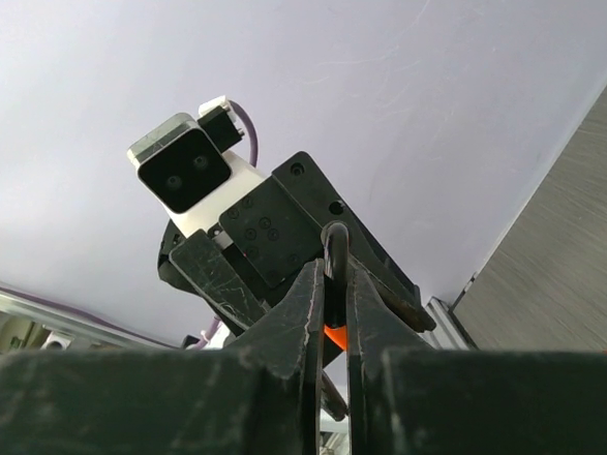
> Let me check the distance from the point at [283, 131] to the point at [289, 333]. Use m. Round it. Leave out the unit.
0.65
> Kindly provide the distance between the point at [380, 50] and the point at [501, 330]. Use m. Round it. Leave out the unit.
0.46
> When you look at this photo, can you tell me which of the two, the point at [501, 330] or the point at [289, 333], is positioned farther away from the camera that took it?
point at [501, 330]
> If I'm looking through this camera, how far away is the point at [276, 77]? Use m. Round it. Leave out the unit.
0.69
